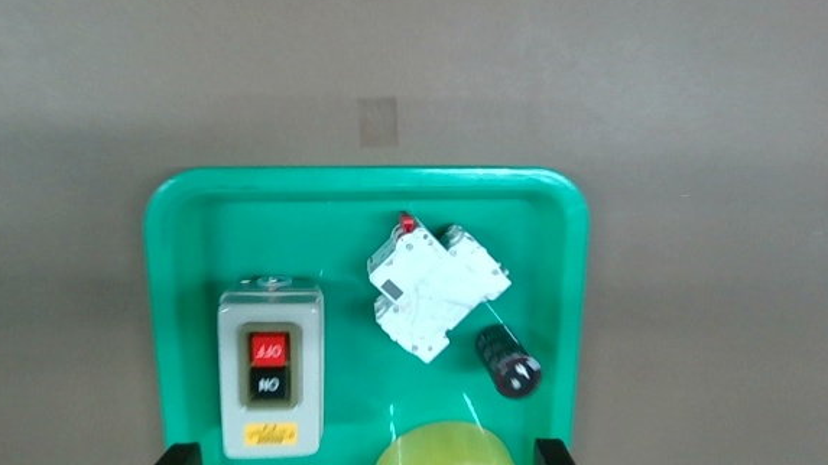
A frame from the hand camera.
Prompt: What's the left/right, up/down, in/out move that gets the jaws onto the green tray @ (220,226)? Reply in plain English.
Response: To bring the fingertips to the green tray @ (220,226), the gripper must move 10.5 centimeters to the left, 5.5 centimeters up and 18.7 centimeters forward.

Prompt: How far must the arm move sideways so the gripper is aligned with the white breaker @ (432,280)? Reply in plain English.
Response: Seen from the wrist camera, the white breaker @ (432,280) is offset from the fingertips by 2.6 centimeters to the right.

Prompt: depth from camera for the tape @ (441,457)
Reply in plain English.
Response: Measured from the camera, the tape @ (441,457) is 36.8 centimeters away.

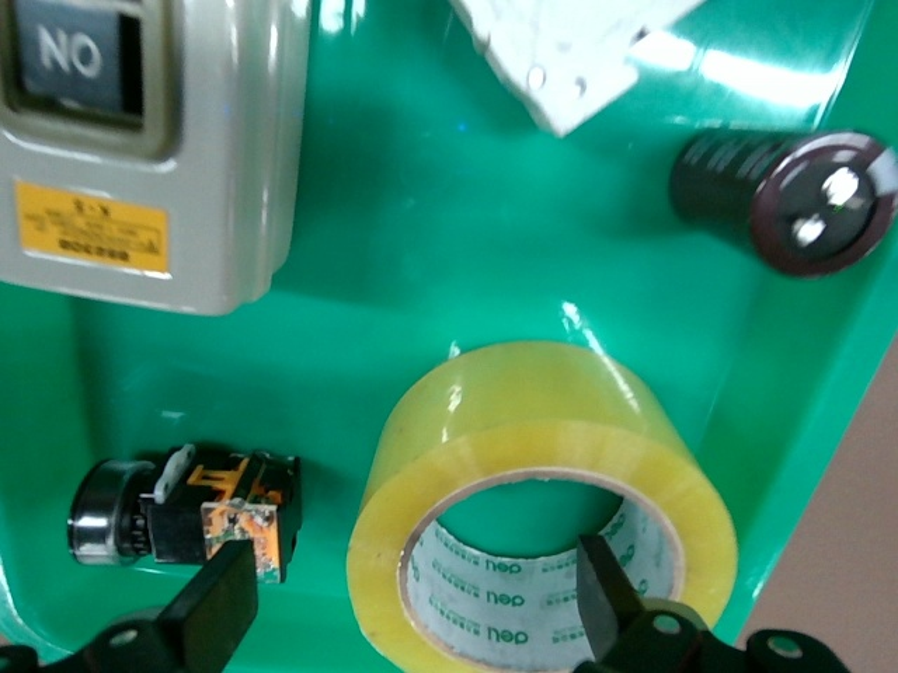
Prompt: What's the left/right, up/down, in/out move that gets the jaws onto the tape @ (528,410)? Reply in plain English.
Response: To bring the fingertips to the tape @ (528,410), the gripper must move 2.9 centimeters to the right, 4.7 centimeters up and 2.1 centimeters back.

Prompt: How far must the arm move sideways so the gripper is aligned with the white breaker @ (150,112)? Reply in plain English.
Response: Seen from the wrist camera, the white breaker @ (150,112) is offset from the fingertips by 4.8 centimeters to the left.

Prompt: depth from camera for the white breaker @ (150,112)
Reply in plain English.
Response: Measured from the camera, the white breaker @ (150,112) is 10.3 centimeters away.

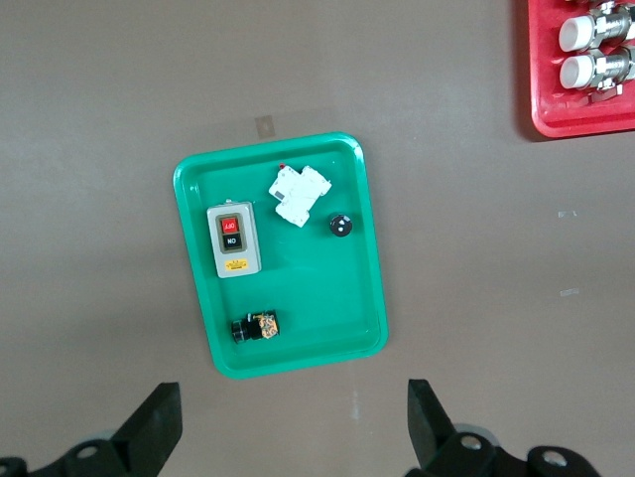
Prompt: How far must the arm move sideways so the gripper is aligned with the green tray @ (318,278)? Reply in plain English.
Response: Seen from the wrist camera, the green tray @ (318,278) is offset from the fingertips by 0.7 centimeters to the right.

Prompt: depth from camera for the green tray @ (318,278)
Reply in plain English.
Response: Measured from the camera, the green tray @ (318,278) is 58.4 centimeters away.

